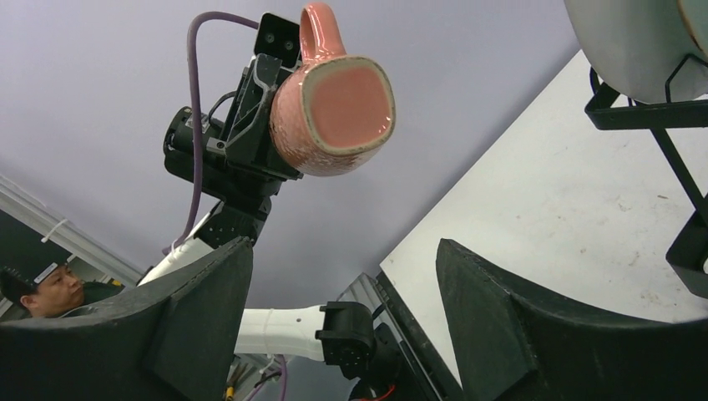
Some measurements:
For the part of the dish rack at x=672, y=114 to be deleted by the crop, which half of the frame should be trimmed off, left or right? Right.
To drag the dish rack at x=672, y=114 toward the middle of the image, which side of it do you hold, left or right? Left.
